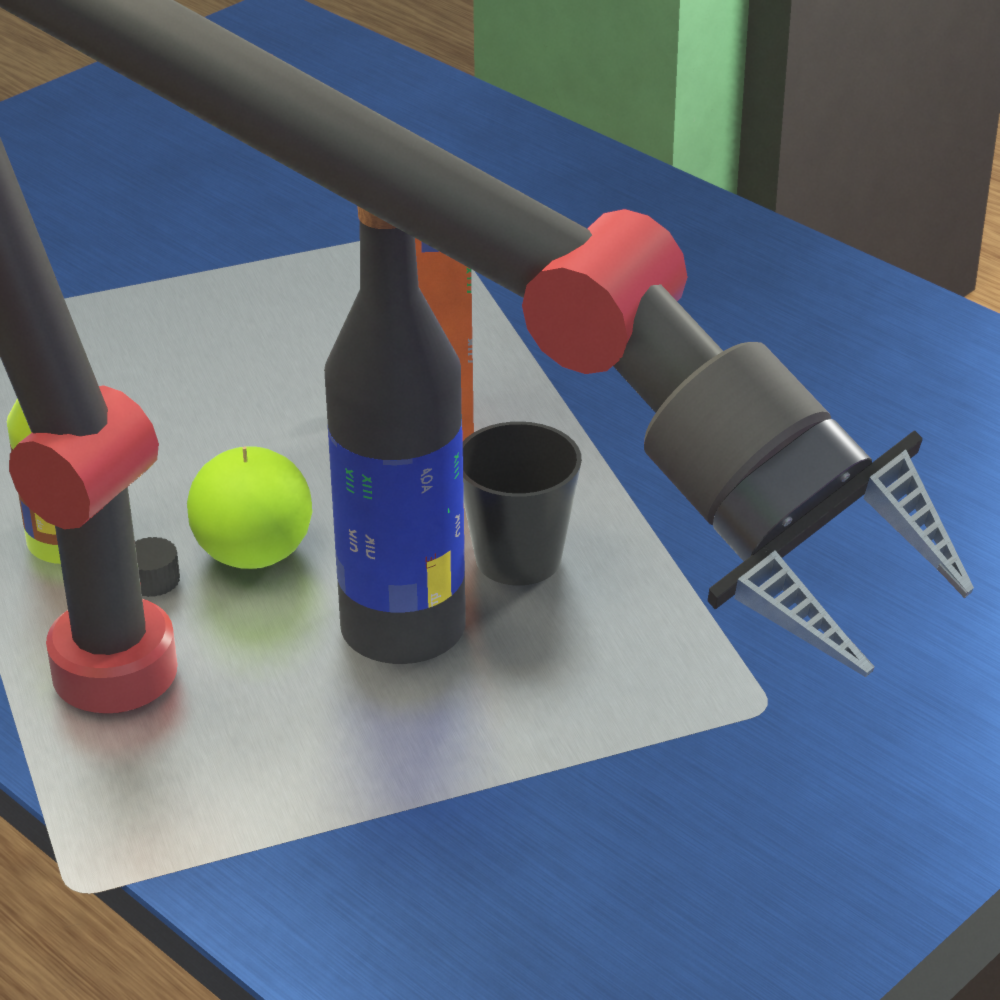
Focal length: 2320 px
the cup at <519, 521> z distance from camera: 5 ft.
the cap at <157, 566> range from camera: 5 ft.
nearer to lens (pixel <897, 964> / pixel <198, 256>): Pixel <897, 964>.
the bottle at <396, 461> depth estimate: 4 ft.
